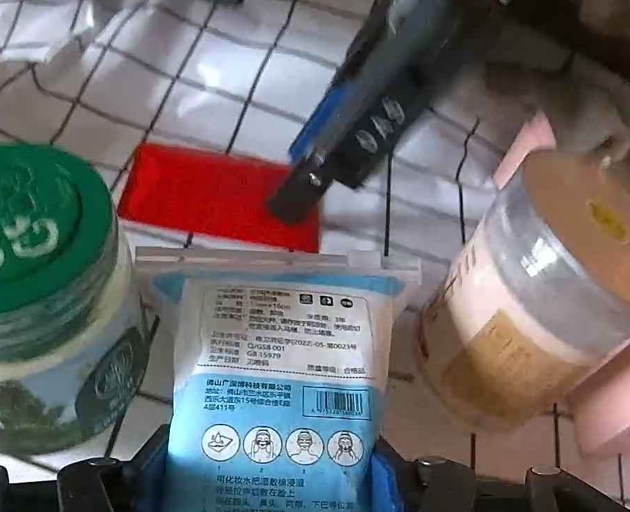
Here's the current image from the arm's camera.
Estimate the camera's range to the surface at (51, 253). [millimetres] 113 mm
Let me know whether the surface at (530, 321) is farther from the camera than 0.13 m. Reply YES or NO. YES
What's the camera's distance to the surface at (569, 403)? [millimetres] 231 mm
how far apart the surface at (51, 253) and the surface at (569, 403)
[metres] 0.235 m
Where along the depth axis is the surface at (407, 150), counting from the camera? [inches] 12.5 in
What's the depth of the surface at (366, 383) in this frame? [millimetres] 130 mm
